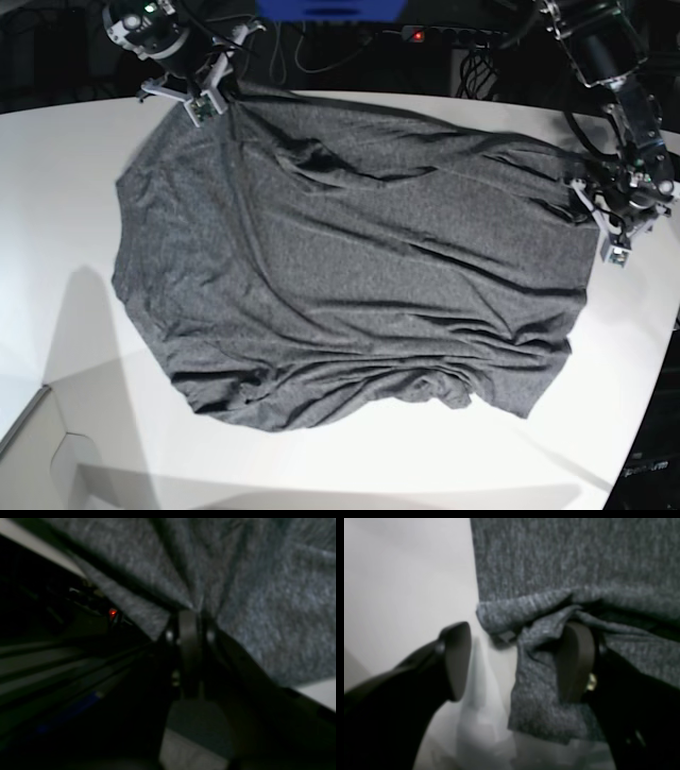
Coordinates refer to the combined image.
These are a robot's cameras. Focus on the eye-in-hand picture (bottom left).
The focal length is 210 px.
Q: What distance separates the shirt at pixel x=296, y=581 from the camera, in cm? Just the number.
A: 10.8
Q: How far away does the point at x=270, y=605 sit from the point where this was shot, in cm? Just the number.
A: 11.0
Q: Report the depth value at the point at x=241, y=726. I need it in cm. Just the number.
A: 7.1
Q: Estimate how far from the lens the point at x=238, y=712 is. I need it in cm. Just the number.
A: 7.3
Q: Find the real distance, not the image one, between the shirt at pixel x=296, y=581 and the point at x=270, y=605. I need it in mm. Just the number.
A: 20
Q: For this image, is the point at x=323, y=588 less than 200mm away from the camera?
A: yep
